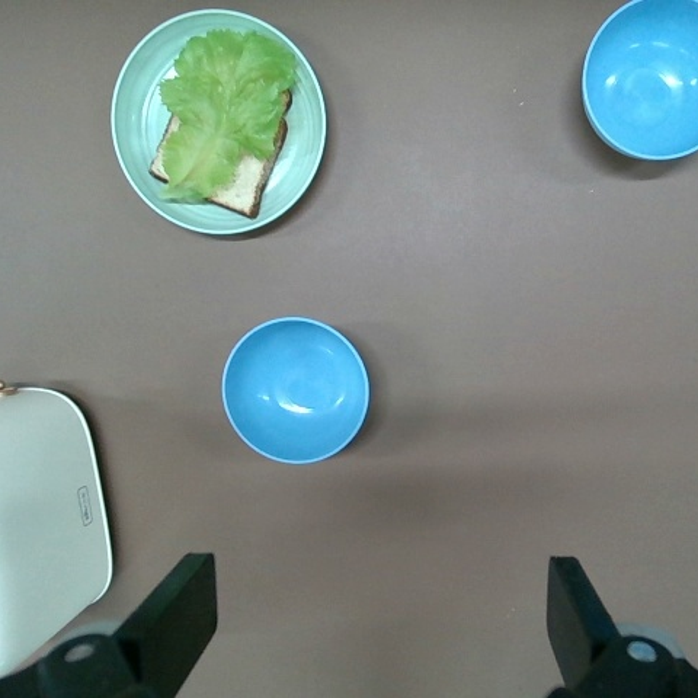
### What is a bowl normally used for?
A bowl is normally used for holding food or liquids.

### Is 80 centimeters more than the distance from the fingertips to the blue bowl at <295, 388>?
Yes.

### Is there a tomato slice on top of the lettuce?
No, there is no tomato slice on top of the lettuce.

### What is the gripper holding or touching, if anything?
The gripper is open and isn't holding anything.

